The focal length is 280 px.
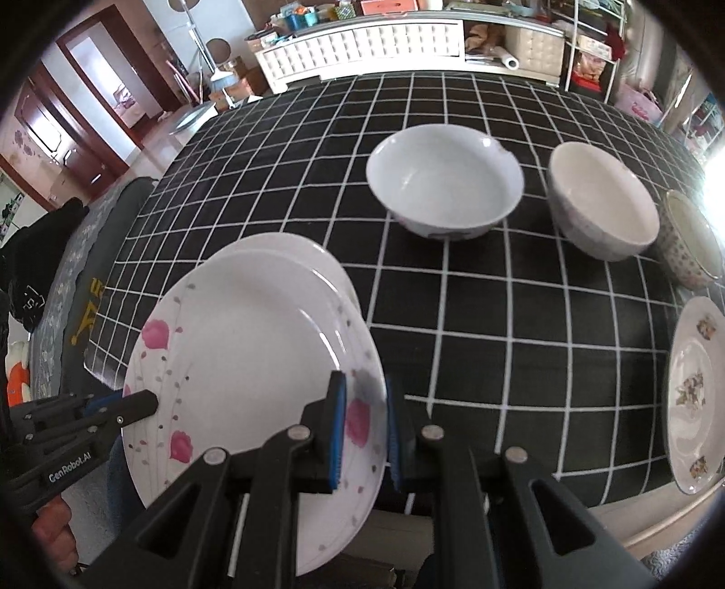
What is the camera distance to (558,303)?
0.174m

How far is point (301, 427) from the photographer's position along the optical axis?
78 millimetres

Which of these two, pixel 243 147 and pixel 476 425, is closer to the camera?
pixel 476 425

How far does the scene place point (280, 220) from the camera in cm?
25.9

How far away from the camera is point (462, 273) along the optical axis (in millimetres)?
200

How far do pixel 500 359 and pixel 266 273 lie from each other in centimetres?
15.7

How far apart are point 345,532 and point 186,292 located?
16.2 centimetres

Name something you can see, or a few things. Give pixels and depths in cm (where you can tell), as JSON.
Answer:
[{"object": "black grid tablecloth", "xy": [499, 316], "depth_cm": 18.2}, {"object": "patterned bowl", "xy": [693, 239]}, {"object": "decal plate", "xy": [693, 399]}, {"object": "white bowl", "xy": [444, 181], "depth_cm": 20.8}, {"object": "plain white plate", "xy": [277, 244]}]

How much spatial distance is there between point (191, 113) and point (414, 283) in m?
1.948

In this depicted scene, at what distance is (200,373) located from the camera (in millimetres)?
148

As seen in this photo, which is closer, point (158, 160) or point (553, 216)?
point (553, 216)

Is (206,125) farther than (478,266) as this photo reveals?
Yes

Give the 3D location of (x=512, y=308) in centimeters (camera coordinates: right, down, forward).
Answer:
(10.8, 0.2, 18.1)

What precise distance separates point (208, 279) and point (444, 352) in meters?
0.159

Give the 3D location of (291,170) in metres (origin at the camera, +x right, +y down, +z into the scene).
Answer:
(-0.086, -0.160, 0.289)

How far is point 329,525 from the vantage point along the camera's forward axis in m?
0.092

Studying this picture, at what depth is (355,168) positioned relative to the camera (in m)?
0.267

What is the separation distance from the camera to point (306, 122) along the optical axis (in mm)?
330
